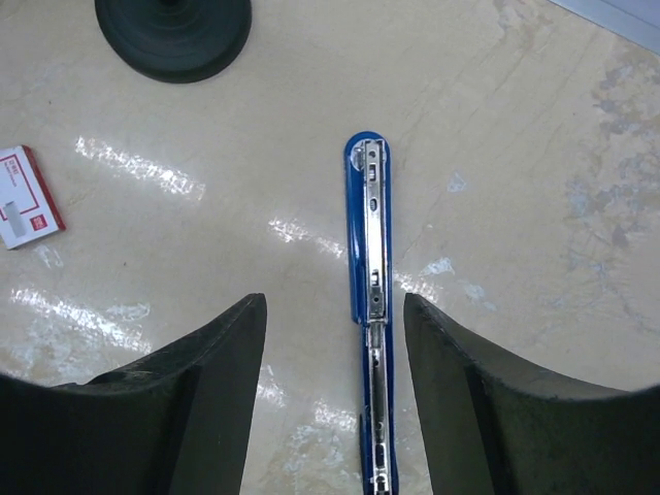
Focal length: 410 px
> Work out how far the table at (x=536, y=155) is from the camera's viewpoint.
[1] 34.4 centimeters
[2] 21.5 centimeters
[1] 34.4 centimeters
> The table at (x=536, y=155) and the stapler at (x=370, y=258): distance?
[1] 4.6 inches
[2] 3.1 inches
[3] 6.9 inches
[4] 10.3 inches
[3] 6.9 inches
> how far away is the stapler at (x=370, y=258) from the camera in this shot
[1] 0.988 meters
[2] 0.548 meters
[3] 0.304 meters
[3] 0.304 meters
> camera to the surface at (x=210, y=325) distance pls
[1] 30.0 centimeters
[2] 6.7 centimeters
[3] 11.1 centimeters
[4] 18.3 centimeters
[3] 11.1 centimeters
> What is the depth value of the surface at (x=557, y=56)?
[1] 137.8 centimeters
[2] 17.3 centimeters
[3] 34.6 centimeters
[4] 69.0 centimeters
[3] 34.6 centimeters
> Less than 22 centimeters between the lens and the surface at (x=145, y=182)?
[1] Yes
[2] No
[2] No
